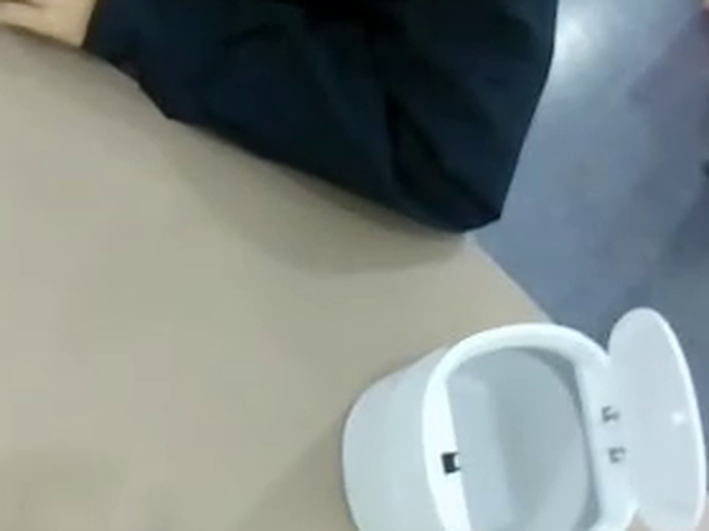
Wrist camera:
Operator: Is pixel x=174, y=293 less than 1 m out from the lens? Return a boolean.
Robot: True
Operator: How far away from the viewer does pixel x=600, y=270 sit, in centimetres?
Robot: Approx. 180.3 cm
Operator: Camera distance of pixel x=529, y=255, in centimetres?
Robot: Approx. 175.7 cm
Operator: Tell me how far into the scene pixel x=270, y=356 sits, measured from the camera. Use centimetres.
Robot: Approx. 59.0 cm
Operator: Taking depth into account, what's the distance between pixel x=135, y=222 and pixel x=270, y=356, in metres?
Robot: Approx. 0.123 m
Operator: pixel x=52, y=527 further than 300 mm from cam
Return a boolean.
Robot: True
